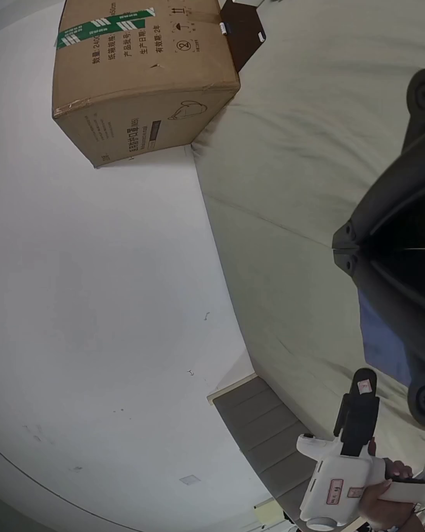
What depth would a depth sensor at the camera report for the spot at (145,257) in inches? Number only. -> 42.9
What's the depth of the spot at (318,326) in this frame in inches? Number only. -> 20.5
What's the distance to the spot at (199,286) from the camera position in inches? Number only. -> 47.4
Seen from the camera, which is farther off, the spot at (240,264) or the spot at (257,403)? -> spot at (257,403)
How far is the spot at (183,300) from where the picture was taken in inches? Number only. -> 47.0
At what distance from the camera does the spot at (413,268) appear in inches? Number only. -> 2.4
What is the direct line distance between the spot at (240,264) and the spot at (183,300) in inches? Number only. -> 17.4
